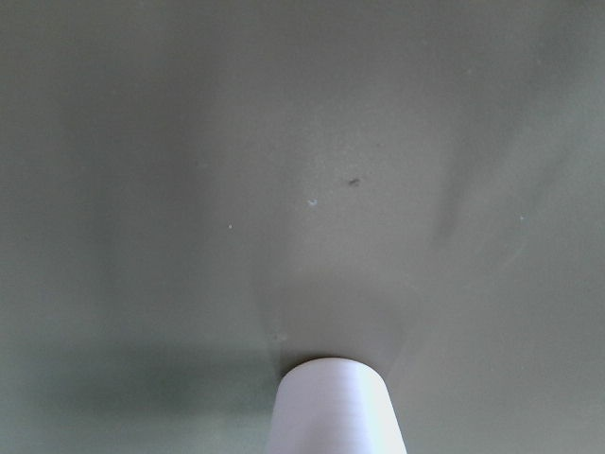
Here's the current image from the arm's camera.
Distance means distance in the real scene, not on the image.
Prompt: Distance of the point at (x=14, y=285) relative to the point at (x=414, y=226)?
Response: 6.9 inches

Prompt: Measure the straight-line distance from the point at (x=293, y=284) to the point at (x=452, y=298).
Response: 2.8 inches

Prompt: Find the depth of the point at (x=414, y=226).
Response: 6.7 inches

Prompt: Please tell me the depth of the point at (x=333, y=326) as seen from the camera.
Response: 8.3 inches

Prompt: I'd like to know the distance between the point at (x=465, y=340) and the point at (x=563, y=409).
Response: 3.7 inches

Prompt: Which of the point at (x=563, y=409) and the point at (x=452, y=298) is at the front, depth-wise?
Response: the point at (x=452, y=298)

Prompt: What distance separates the point at (x=465, y=340) from the camera?
Response: 8.5 inches

